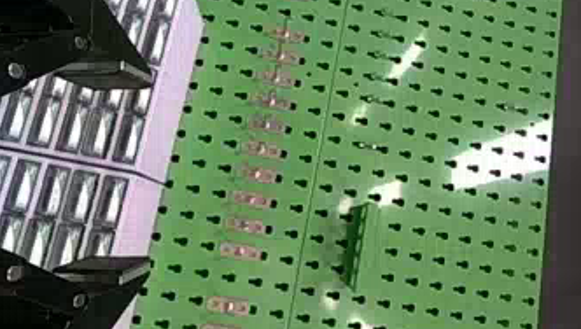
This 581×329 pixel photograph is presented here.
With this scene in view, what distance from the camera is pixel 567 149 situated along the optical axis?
85.1cm

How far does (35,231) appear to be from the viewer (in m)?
0.54

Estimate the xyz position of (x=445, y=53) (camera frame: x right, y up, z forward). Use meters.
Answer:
(0.334, 0.239, 0.798)

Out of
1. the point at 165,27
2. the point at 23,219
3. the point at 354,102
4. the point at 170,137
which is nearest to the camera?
the point at 23,219

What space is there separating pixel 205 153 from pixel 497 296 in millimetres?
638

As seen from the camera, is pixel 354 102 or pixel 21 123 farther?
pixel 354 102

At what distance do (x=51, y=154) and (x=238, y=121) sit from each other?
1.052 feet

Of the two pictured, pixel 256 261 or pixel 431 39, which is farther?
pixel 431 39

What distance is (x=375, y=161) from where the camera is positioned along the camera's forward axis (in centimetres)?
74.8

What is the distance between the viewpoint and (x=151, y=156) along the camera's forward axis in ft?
2.05

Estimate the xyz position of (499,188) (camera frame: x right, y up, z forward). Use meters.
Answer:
(0.433, -0.049, 0.754)

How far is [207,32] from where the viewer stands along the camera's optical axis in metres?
0.78

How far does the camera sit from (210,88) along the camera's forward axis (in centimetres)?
75.6

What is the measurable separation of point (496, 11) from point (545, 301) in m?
0.66

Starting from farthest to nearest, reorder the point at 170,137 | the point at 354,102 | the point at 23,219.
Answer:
the point at 354,102 > the point at 170,137 > the point at 23,219

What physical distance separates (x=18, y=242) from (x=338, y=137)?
0.54m

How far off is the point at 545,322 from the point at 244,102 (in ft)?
2.63

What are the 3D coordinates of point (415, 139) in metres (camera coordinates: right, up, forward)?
(0.256, 0.052, 0.761)

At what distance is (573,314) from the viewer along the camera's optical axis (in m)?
0.79

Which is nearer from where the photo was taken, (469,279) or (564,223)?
(469,279)

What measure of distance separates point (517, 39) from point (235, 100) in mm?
633

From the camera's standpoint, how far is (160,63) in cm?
59.8

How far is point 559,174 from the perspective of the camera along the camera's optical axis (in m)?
0.84
